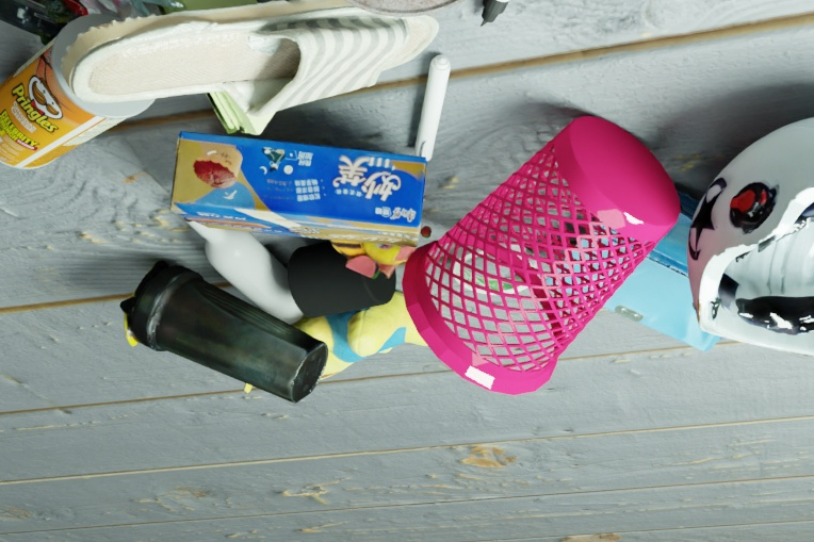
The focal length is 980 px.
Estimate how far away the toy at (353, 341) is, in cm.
114.9
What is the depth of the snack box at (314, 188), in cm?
87.9
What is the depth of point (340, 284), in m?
1.021
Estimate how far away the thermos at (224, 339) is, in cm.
105.4
